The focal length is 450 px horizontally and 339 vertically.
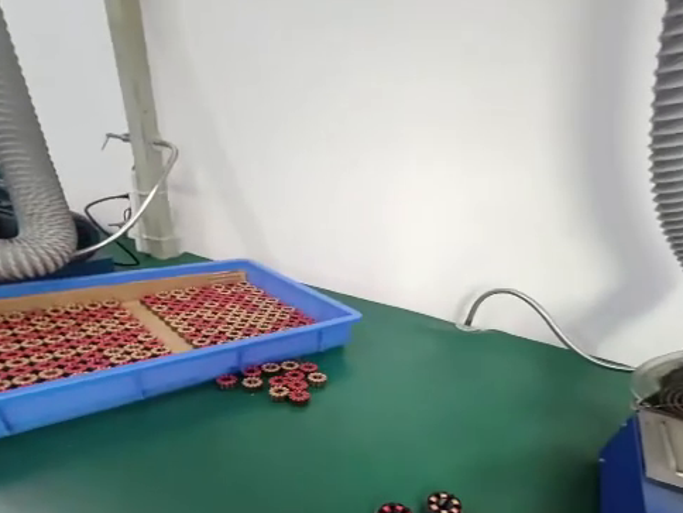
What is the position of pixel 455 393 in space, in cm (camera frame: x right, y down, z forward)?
(16.8, 25.9, 61.4)

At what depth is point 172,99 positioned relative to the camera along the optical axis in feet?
3.637

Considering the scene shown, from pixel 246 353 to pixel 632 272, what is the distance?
631mm

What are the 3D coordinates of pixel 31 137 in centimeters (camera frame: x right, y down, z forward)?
(-43.7, -21.0, 73.6)

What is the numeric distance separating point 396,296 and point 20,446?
0.703 metres

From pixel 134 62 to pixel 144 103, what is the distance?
0.075 meters

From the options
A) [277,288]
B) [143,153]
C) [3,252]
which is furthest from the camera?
[143,153]

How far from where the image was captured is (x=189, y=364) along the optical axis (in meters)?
0.552

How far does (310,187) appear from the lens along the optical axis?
3.247 feet

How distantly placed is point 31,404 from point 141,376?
11.5cm

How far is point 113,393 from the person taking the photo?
500 millimetres

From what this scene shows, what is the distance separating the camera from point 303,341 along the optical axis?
0.650 m

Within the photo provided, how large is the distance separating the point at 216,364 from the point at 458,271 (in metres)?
0.510

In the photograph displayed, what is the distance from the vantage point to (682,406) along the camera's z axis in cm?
44.1

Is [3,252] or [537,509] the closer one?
[537,509]

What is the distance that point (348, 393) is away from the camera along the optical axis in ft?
1.928

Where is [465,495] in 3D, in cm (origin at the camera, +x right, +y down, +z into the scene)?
(12.9, 32.1, 39.6)

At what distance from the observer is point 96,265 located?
0.974m

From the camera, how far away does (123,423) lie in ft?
1.614

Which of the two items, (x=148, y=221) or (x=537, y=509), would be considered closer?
(x=537, y=509)

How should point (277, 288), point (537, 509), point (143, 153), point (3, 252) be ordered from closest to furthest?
point (537, 509)
point (3, 252)
point (277, 288)
point (143, 153)

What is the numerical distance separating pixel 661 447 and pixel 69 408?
0.621m
